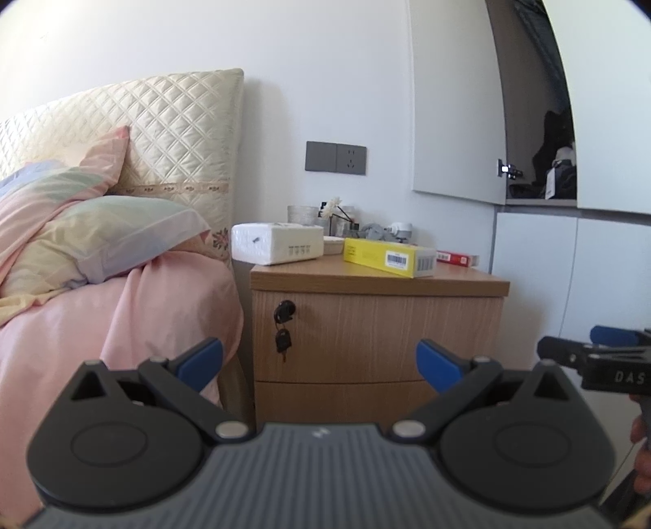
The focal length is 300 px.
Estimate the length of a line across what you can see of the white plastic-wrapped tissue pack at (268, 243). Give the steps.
True span ≈ 15.8 cm
Edges: (231, 243), (323, 243)
Apparent span = 323 − 231 = 92 px
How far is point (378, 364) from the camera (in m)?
0.434
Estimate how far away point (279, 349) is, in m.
0.393
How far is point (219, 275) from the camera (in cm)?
57.6
